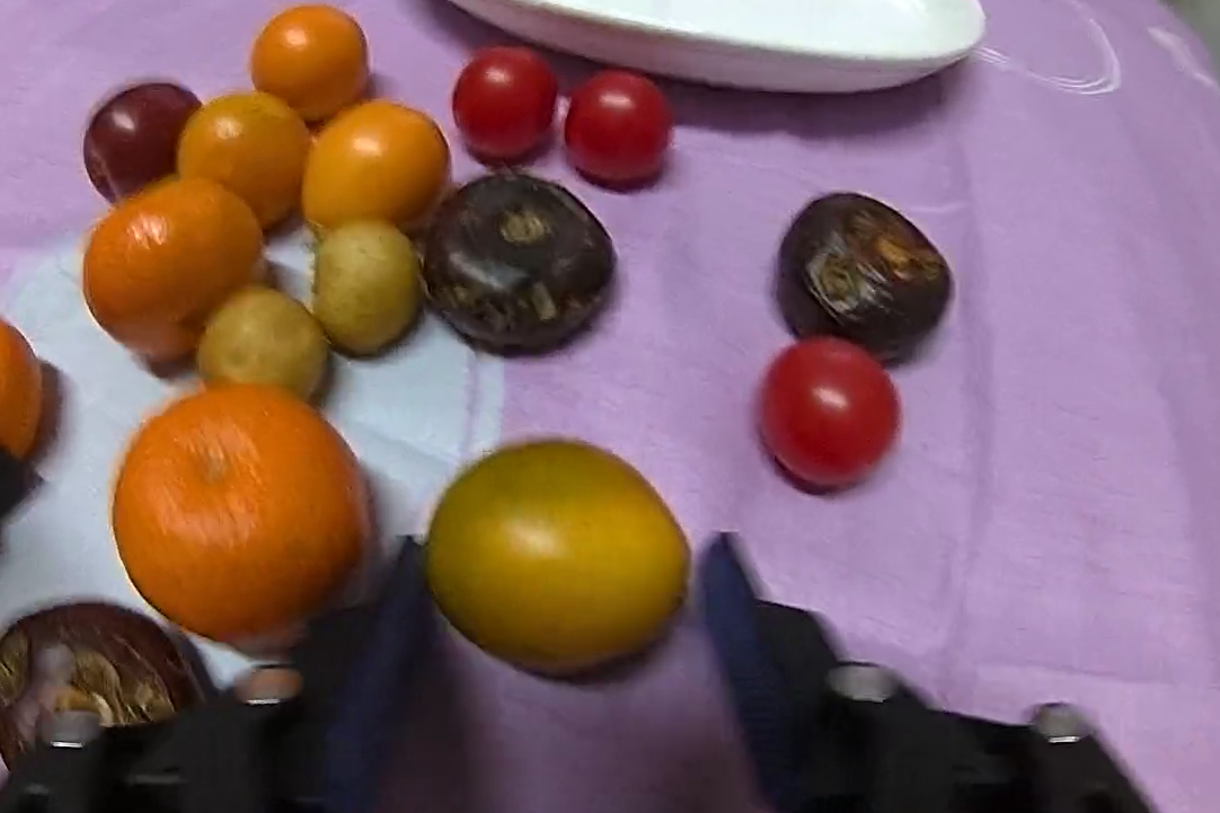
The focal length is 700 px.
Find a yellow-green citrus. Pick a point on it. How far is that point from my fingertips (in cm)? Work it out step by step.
Where the fingertips would meet: at (574, 569), depth ~ 12.9 cm
Yellow-green citrus: at (556, 555), depth ~ 9.7 cm
Ahead = object depth - fingertip depth = 9.7 - 12.9 = -3.2 cm
Right of the fingertips ~ -0.3 cm
Down from the fingertips ~ -1.1 cm
Distance = sqrt(ahead**2 + right**2 + down**2) = sqrt((-3.2)**2 + (-0.3)**2 + (-1.1)**2) = 3.4 cm
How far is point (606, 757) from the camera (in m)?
0.11
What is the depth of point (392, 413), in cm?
14.3
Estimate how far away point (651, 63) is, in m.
0.19
